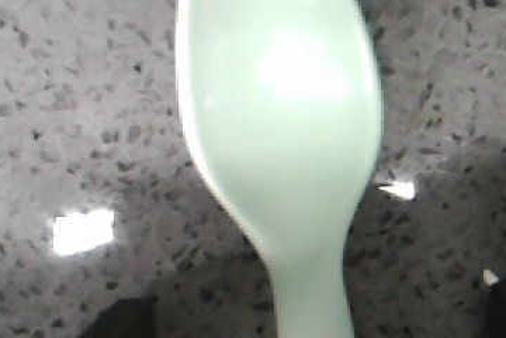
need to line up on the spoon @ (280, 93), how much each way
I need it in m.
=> left: 0.006, up: 0.041
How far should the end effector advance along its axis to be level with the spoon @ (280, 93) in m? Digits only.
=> 0.008
